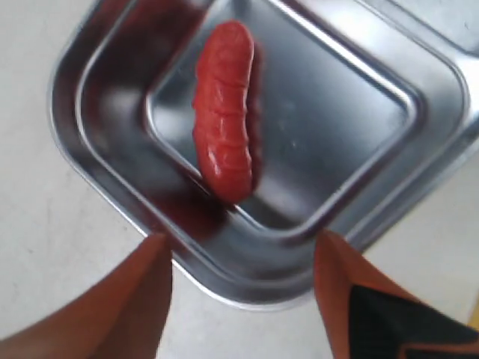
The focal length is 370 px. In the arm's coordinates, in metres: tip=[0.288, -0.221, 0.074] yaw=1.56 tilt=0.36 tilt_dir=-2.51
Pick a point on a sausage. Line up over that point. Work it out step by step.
Sausage: at (223, 69)
Where the gripper would land: (273, 211)
Error right in the picture ~ -0.022 m
Error up in the picture ~ 0.072 m
Picture right, in the arm's axes = (cos(yaw), sin(yaw)) = (cos(1.56), sin(1.56)) = (0.011, 1.000)
Picture up, in the arm's axes = (-sin(yaw), cos(yaw)) = (-1.000, 0.011)
Move = error right * picture right + error up * picture up = -0.022 * (0.011, 1.000) + 0.072 * (-1.000, 0.011) = (-0.072, -0.021) m
New position = tip + move = (0.288, -0.221) + (-0.072, -0.021) = (0.216, -0.242) m
Length of the move = sqrt((-0.072)**2 + (-0.021)**2) = 0.075 m
Lined up before moving (within 0.02 m)? 0.075 >= 0.02, so no
